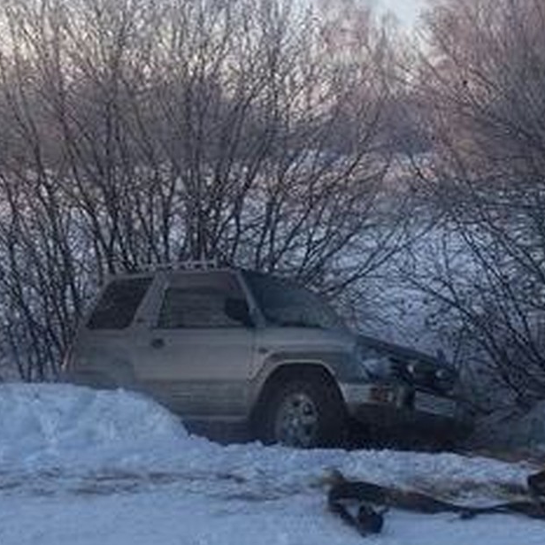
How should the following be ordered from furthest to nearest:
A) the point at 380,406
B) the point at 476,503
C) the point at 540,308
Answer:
the point at 540,308 > the point at 380,406 > the point at 476,503

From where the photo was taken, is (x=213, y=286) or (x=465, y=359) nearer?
(x=213, y=286)

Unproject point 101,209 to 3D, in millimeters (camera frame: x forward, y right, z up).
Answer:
(18055, -2116, 782)

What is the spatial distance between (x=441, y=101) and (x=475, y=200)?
1.49 metres

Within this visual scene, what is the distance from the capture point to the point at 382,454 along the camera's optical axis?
10.1m

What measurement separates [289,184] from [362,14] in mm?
3162

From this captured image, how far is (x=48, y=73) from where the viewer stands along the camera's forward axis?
58.9 feet

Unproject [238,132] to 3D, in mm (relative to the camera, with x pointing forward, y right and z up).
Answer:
(17925, -418, 1725)

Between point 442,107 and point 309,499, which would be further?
point 442,107

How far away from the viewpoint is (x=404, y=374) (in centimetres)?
1195

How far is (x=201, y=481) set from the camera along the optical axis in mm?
9287

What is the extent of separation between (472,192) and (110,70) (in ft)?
15.5

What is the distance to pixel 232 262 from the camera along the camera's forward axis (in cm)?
1793

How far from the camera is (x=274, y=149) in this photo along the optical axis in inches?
712

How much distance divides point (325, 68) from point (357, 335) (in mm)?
7236

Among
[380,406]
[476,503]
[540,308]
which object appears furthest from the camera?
[540,308]

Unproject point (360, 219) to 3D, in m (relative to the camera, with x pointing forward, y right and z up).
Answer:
(18.58, 1.13, 0.67)

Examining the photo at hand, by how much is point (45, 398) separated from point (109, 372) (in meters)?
1.36

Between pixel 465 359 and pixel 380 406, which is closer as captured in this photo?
pixel 380 406

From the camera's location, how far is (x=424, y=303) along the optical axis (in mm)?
17855

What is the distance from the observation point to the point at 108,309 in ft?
43.5

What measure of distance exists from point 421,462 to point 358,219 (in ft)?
29.7

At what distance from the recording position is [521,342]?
16350 mm
